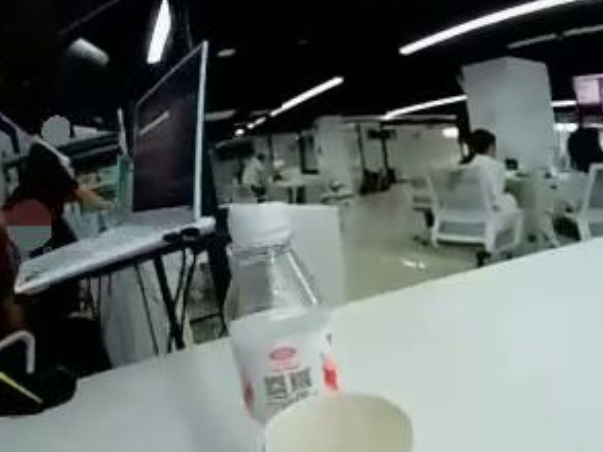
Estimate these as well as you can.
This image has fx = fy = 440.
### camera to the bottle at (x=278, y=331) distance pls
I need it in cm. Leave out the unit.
21.3

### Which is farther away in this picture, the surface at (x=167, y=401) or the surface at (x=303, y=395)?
surface at (x=167, y=401)

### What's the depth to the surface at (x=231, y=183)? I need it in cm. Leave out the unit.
531.0

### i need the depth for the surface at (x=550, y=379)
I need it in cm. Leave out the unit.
32.2

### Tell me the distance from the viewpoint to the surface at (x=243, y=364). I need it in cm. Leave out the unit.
22.1

